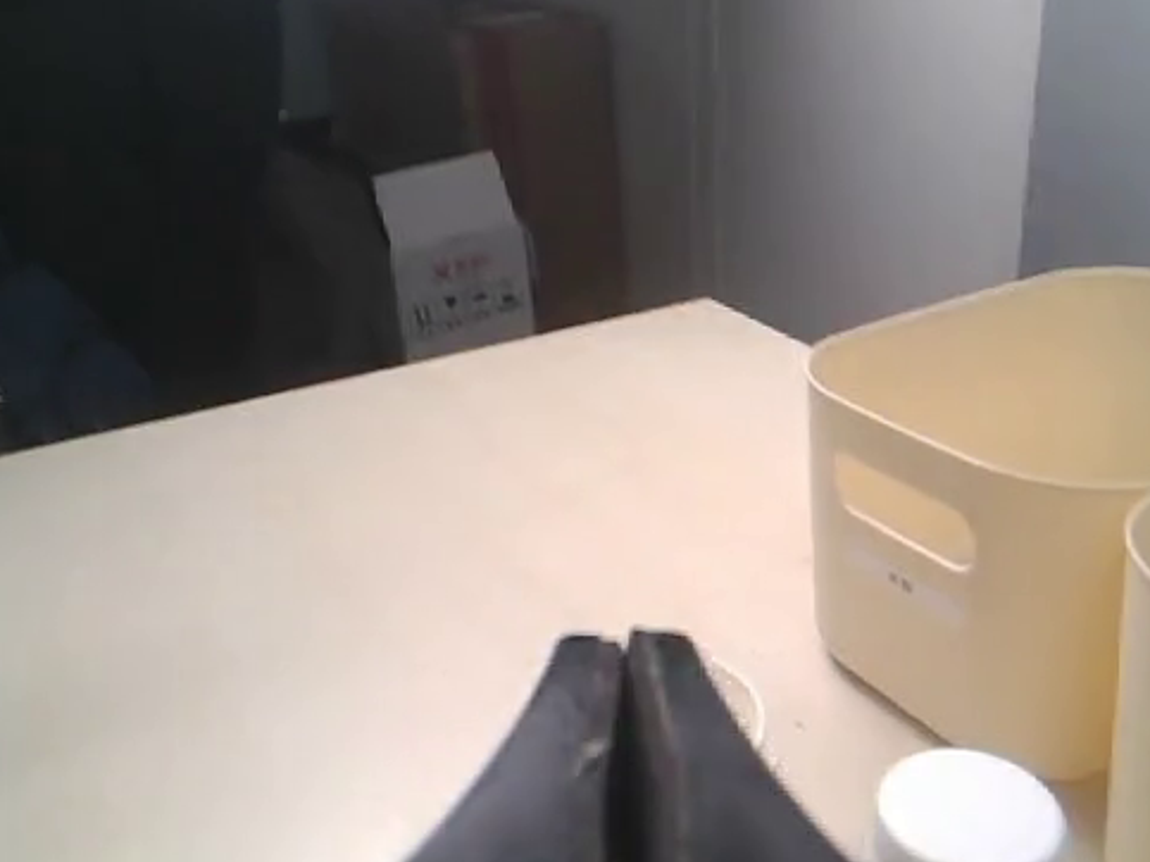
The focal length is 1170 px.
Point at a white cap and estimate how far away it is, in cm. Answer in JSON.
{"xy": [972, 834], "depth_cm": 24.5}
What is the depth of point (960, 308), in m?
0.59
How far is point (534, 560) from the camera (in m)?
0.65
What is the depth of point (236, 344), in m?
1.16
